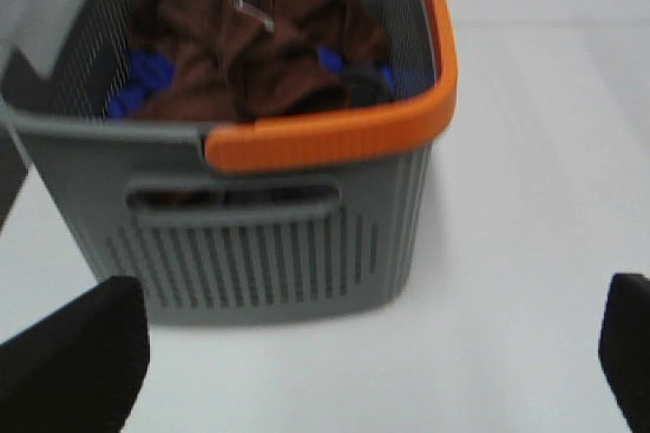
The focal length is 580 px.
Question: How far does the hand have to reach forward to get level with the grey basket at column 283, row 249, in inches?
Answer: Roughly 8.9 in ahead of the tips.

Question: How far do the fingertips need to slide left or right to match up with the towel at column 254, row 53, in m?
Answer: About 0.087 m to the left.

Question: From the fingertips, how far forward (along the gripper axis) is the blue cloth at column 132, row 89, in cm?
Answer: Approximately 38.3 cm.

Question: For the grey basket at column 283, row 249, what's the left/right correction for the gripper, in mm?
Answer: Best guess: 55 mm to the left.

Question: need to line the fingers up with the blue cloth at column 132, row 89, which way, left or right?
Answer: For the blue cloth at column 132, row 89, it's left.

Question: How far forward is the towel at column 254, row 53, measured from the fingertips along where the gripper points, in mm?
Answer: 344 mm or so.

